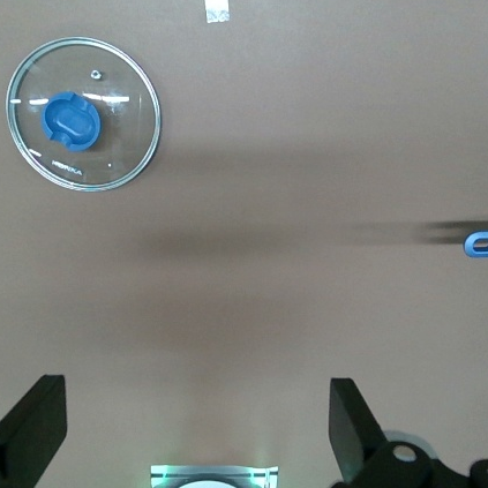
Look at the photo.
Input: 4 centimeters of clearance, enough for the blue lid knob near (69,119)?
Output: No
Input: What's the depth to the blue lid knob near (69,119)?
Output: 47.2 centimeters
